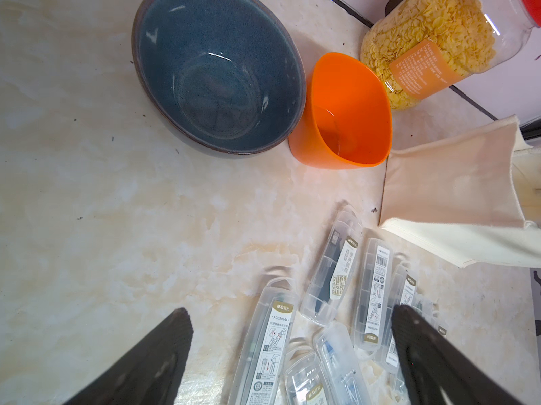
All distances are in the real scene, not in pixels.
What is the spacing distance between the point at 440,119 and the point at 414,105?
0.456ft

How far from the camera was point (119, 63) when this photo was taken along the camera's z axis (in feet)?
0.69

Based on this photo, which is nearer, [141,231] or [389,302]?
[141,231]

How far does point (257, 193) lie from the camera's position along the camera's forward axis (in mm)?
253

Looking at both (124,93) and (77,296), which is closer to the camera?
(77,296)

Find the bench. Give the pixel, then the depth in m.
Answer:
(67, 210), 0.189 m

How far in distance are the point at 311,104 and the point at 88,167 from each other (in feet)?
0.63

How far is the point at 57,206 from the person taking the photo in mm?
187

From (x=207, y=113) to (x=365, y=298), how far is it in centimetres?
27.3

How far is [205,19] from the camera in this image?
20.4 cm

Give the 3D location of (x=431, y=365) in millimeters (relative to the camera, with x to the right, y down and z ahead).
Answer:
(51, 48, 69)

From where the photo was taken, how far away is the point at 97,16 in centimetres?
20.8

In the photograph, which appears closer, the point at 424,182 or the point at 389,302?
the point at 424,182

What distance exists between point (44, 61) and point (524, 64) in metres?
0.80

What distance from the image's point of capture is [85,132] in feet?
0.65

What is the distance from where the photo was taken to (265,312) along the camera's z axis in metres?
0.23

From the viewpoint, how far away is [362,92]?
0.853 feet

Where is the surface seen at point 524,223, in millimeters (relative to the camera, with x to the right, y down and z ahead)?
(225, 18, 182)
